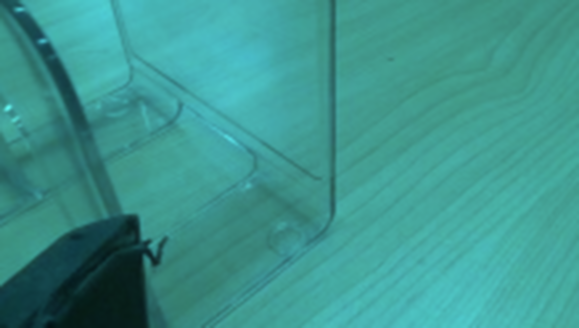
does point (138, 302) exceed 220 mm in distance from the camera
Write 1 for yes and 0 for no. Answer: 0
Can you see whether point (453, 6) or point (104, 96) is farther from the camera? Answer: point (453, 6)
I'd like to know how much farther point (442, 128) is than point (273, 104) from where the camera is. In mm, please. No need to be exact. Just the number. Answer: 54
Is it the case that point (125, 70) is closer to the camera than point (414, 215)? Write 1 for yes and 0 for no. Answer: 0
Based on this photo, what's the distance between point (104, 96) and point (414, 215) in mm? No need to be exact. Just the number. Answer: 171
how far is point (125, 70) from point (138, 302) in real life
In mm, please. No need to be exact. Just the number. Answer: 249
